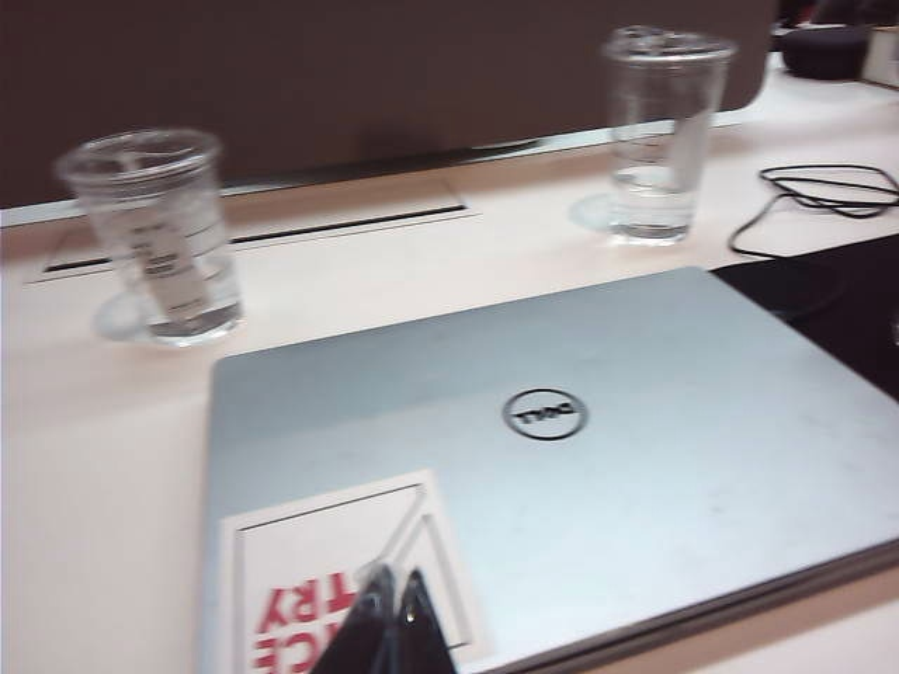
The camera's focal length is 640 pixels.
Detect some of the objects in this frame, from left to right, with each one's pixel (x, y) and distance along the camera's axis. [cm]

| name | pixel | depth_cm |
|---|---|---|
| clear plastic cup | [151, 198] | 37.1 |
| black monitor | [292, 87] | 63.7 |
| silver laptop | [622, 466] | 28.4 |
| clear plastic cup | [667, 86] | 44.8 |
| black cable | [784, 179] | 63.1 |

